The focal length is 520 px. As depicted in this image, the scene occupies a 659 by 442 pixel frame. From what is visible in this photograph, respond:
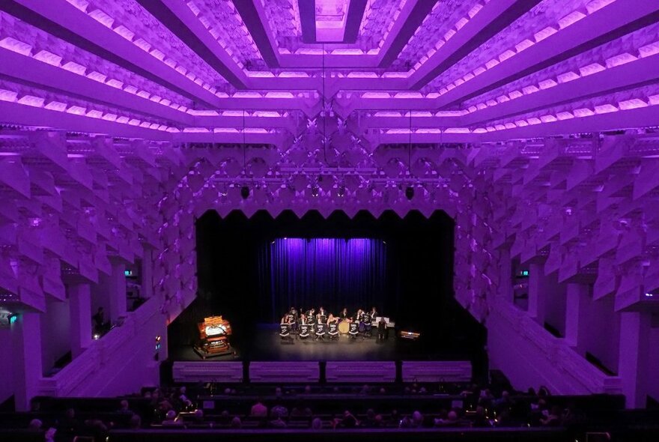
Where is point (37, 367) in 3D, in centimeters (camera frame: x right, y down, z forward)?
(-581, 291, 1042)

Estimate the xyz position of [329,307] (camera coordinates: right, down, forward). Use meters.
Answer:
(-0.02, 3.72, 22.52)

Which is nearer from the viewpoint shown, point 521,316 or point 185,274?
point 521,316

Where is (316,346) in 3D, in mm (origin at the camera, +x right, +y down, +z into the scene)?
(-479, 4589, 19156)

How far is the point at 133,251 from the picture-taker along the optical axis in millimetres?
13539

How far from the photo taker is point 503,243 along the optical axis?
1493 cm

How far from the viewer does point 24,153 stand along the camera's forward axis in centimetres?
684

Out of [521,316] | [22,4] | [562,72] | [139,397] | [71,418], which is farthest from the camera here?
[521,316]

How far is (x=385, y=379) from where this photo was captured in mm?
17125

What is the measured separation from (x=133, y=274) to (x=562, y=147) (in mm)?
16202

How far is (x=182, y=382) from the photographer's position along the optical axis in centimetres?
1700

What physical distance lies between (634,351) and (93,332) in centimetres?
1407

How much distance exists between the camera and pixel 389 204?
57.9 feet

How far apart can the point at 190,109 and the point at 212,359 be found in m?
10.2

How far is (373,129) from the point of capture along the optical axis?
12.4 metres

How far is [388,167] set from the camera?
15195 millimetres

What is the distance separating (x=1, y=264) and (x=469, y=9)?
303 inches

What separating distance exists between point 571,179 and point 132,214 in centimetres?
999

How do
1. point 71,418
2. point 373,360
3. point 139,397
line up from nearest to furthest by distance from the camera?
point 71,418 < point 139,397 < point 373,360

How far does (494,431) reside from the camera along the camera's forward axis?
724 cm

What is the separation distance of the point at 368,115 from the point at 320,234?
31.2ft

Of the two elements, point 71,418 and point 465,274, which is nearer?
point 71,418

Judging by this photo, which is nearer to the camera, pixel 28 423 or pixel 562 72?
pixel 562 72
